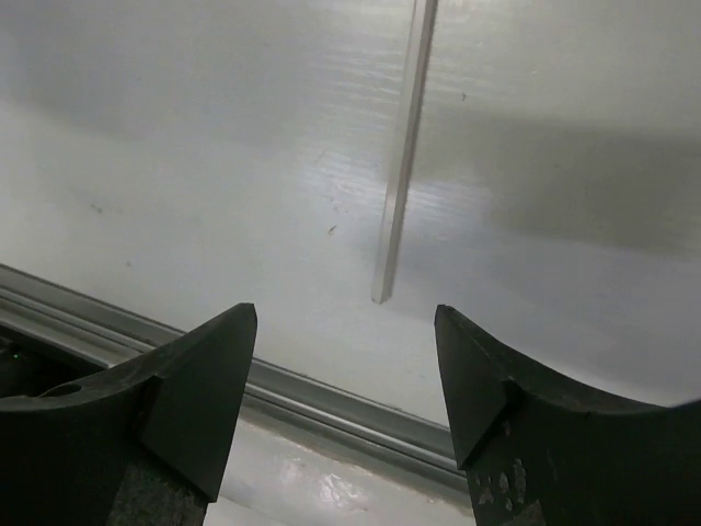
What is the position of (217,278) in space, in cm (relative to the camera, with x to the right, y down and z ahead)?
(-8.6, 1.1, 25.7)

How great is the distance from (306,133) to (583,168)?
0.364 feet

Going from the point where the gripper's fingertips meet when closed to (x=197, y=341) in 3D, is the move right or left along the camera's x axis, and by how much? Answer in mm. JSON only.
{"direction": "left", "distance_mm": 34}

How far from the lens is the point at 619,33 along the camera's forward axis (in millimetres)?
129

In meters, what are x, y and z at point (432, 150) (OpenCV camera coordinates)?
(0.028, -0.043, 0.169)

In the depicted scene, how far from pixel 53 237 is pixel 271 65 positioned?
0.23m

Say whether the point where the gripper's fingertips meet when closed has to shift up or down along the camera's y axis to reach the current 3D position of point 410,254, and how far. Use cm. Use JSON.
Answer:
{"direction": "up", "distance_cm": 2.1}

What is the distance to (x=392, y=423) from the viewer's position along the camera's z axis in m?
0.27

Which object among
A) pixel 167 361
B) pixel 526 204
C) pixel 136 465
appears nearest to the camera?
pixel 136 465

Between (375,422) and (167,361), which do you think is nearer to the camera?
(167,361)

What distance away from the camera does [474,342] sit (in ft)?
0.34

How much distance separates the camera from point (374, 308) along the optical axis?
0.22 m

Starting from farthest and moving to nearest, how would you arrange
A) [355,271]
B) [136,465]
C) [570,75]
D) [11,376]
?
1. [11,376]
2. [355,271]
3. [570,75]
4. [136,465]

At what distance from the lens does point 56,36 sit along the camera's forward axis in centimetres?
21.5

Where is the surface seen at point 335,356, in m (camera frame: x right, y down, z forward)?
(-0.014, 0.056, 0.251)

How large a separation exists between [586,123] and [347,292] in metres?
0.13

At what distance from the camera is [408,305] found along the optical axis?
0.693ft

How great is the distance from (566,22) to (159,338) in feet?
1.02

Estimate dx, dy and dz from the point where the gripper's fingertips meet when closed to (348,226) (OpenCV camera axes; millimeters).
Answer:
(1, -35, 53)

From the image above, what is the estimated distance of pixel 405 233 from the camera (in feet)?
0.63

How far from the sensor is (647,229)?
153 millimetres

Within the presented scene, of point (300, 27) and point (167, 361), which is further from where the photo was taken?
point (300, 27)

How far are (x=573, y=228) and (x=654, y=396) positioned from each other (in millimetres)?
87

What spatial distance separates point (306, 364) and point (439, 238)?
0.13 m

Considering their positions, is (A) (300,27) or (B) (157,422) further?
(A) (300,27)

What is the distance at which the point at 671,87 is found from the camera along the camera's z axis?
0.13 meters

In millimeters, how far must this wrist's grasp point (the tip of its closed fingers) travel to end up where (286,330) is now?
116
